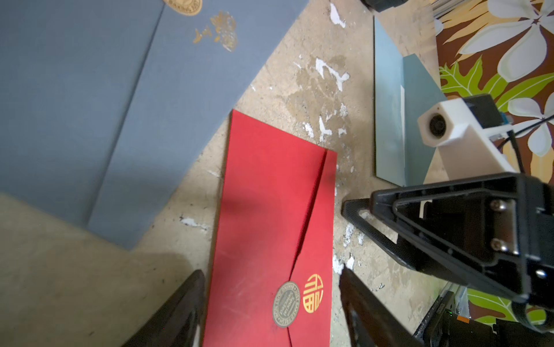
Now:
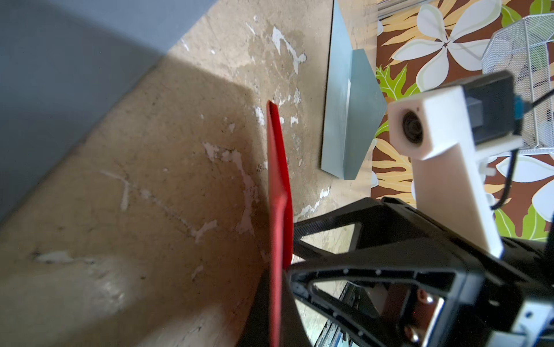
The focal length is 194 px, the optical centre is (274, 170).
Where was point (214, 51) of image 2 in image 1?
[271, 87]
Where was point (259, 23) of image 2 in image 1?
[304, 59]
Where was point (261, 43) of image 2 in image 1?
[306, 73]
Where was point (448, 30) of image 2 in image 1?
[537, 4]
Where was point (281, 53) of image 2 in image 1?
[325, 77]
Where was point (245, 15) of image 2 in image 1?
[292, 56]
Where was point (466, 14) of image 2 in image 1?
out of view
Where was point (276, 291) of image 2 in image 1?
moved
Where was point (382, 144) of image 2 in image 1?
hidden
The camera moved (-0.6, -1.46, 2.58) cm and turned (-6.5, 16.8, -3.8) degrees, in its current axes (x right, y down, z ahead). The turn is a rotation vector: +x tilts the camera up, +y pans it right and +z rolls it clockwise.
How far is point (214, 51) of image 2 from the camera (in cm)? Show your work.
Same point in image 1: (271, 87)
Lens distortion: small, but non-square pixels can throw off triangulation
Depth by eye ≈ 10.4 cm
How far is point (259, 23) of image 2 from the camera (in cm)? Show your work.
Same point in image 1: (304, 59)
Lens distortion: small, but non-square pixels can throw off triangulation
Depth by eye ≈ 13.5 cm
